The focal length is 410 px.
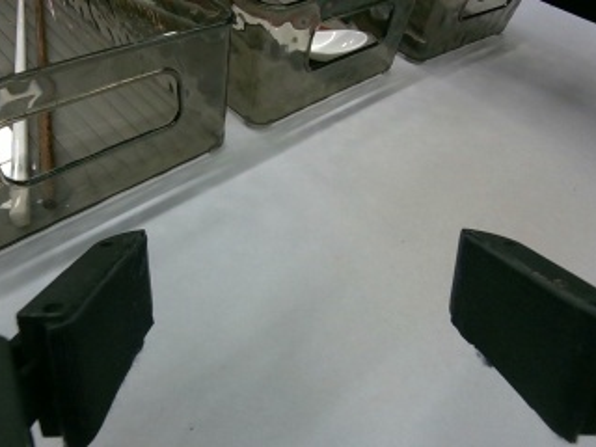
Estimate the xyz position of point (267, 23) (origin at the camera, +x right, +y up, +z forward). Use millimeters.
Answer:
(-16, 101, 203)

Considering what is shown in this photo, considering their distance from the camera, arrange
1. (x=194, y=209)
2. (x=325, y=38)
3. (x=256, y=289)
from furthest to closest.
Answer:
(x=325, y=38) > (x=194, y=209) > (x=256, y=289)

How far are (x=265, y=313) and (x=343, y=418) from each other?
5.2cm

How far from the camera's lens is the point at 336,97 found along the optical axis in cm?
29.6

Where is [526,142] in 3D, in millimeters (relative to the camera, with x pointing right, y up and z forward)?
(164, 58, 302)

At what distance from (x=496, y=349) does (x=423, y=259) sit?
130 millimetres

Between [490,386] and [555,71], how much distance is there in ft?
1.100

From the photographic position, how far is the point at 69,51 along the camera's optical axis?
0.275 m

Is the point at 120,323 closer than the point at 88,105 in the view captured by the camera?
Yes

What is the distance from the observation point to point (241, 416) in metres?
0.149

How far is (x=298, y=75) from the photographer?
247 millimetres

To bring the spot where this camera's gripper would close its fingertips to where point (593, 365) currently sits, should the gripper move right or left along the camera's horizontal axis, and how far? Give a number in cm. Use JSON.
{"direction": "right", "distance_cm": 4.4}

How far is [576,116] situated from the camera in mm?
339

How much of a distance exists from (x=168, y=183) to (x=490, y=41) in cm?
35.5

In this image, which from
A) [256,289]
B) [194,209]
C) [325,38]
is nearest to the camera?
[256,289]

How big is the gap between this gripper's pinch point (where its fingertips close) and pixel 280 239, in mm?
92

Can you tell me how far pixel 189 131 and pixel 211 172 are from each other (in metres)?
0.027

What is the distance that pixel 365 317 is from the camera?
186 mm

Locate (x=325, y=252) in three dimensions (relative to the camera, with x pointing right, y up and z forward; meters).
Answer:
(0.013, -0.015, 0.205)

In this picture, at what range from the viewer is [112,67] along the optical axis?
0.155 m

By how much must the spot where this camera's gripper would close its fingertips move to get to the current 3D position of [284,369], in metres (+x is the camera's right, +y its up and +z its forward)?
(-0.007, -0.051, 0.049)

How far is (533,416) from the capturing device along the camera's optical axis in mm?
171

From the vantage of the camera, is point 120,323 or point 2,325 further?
point 2,325

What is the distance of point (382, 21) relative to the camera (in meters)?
0.282

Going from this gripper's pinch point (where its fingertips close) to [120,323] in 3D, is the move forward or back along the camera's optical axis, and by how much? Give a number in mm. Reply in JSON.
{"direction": "back", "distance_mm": 34}

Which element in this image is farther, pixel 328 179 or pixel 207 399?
pixel 328 179

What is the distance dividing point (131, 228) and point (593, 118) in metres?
0.363
